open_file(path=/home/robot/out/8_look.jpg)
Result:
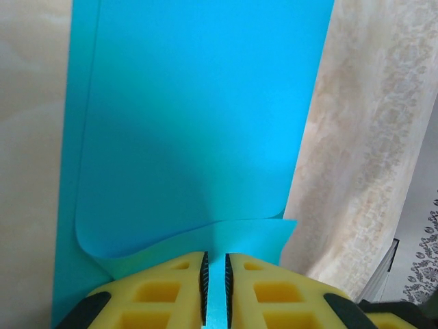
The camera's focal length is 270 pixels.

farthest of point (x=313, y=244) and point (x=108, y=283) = point (x=313, y=244)
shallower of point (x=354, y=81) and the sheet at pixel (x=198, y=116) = sheet at pixel (x=198, y=116)
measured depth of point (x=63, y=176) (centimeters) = 5.5
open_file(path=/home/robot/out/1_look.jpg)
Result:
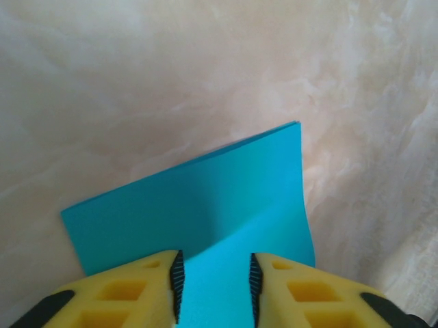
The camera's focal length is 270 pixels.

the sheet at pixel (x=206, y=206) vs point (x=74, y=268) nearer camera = point (x=74, y=268)
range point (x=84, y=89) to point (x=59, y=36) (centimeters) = 1.3
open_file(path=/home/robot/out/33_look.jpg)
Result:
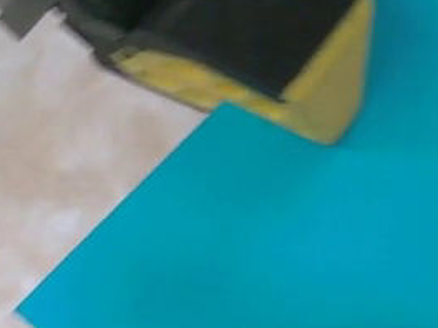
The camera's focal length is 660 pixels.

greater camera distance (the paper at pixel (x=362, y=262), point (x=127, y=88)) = point (x=127, y=88)
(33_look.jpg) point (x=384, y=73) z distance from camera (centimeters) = 19.2
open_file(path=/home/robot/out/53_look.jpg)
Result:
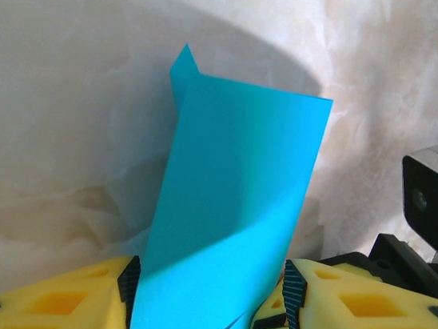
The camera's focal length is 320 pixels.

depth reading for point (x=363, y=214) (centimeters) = 21.4
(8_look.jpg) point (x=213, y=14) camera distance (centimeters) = 7.2
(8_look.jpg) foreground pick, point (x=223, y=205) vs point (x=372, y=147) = point (x=223, y=205)
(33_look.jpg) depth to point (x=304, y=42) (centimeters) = 15.6
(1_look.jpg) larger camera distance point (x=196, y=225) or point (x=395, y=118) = point (x=395, y=118)
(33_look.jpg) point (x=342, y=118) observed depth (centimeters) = 18.0
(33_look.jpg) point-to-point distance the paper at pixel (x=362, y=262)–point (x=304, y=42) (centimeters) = 6.2
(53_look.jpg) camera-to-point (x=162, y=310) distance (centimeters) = 9.7
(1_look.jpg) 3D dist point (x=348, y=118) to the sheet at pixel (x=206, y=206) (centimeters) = 9.3
